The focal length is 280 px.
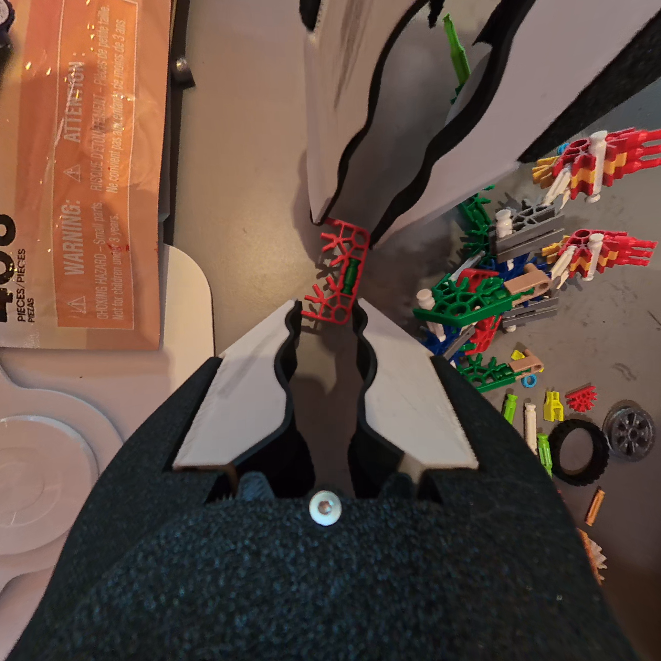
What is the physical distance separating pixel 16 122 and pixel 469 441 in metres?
0.219

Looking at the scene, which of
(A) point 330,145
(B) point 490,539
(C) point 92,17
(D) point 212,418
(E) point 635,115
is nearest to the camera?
(B) point 490,539

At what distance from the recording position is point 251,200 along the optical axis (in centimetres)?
15.6

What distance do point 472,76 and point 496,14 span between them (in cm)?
2.8

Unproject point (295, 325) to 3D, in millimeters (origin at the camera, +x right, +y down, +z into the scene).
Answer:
(-15, -2, 121)

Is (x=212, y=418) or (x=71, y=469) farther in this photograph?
(x=71, y=469)

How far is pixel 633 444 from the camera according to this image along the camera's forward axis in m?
0.198

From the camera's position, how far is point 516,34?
0.065 metres

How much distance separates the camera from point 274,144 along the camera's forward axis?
6.24 inches

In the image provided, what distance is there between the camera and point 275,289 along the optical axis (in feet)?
0.521

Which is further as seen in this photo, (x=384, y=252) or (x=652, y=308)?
(x=652, y=308)

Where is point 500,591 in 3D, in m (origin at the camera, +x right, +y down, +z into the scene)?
(0.025, 0.039, 0.042)

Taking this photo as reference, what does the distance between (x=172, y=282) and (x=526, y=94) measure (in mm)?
157

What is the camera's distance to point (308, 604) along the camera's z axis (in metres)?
0.041

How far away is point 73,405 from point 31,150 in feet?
0.385

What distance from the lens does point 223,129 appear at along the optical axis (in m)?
0.153

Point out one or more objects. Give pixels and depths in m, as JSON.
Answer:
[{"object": "short green rod", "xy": [350, 277], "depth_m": 0.135}, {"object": "grey hub", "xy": [631, 434], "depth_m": 0.200}, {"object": "white plate", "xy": [71, 411], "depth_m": 0.133}, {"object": "black tyre", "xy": [577, 452], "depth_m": 0.195}]

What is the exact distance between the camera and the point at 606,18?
0.061 metres
